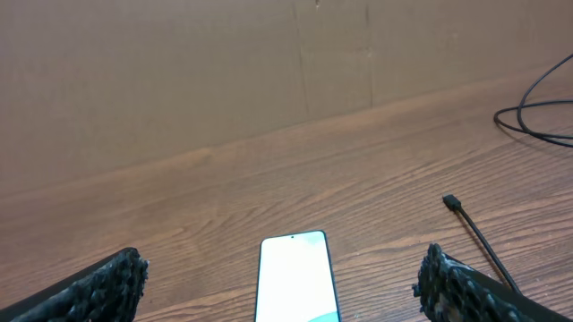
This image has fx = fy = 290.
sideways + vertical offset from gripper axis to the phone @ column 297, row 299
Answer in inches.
right by 0.4 / down by 6.1
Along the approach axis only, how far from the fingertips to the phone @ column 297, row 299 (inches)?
4.3
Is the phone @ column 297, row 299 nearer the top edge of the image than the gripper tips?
no
